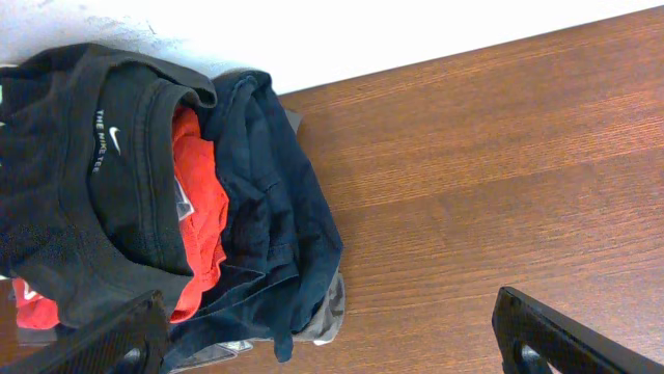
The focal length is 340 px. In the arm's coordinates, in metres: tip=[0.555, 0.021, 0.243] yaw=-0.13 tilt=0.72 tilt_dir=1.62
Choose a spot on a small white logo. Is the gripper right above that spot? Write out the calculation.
Small white logo: at (114, 130)
Spot straight below the gripper: (370, 283)
Gap right in the image ~ -0.162 m
Gap up in the image ~ 0.101 m
Image right, in the arm's axes = (cos(yaw), sin(yaw)) = (cos(-0.13), sin(-0.13)) = (0.992, -0.130)
Image up, in the arm's axes = (-sin(yaw), cos(yaw)) = (0.130, 0.992)
Move = gap right * image right + gap up * image up = -0.162 * (0.992, -0.130) + 0.101 * (0.130, 0.992) = (-0.148, 0.121) m
Goal = tip + move = (0.555, 0.021) + (-0.148, 0.121) = (0.407, 0.142) m
Length of the move = sqrt((-0.148)**2 + 0.121**2) = 0.191 m
Lined up (within 0.02 m)? 0.191 >= 0.02, so no
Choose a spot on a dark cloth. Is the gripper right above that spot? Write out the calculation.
Dark cloth: at (58, 252)
Spot straight below the gripper: (370, 283)
Gap right in the image ~ -0.196 m
Gap up in the image ~ 0.020 m
Image right, in the arm's axes = (cos(yaw), sin(yaw)) = (cos(-0.13), sin(-0.13)) = (0.992, -0.130)
Image up, in the arm's axes = (-sin(yaw), cos(yaw)) = (0.130, 0.992)
Move = gap right * image right + gap up * image up = -0.196 * (0.992, -0.130) + 0.020 * (0.130, 0.992) = (-0.192, 0.045) m
Goal = tip + move = (0.555, 0.021) + (-0.192, 0.045) = (0.363, 0.066) m
Length of the move = sqrt((-0.192)**2 + 0.045**2) = 0.197 m
Lined up (within 0.02 m)? 0.197 >= 0.02, so no
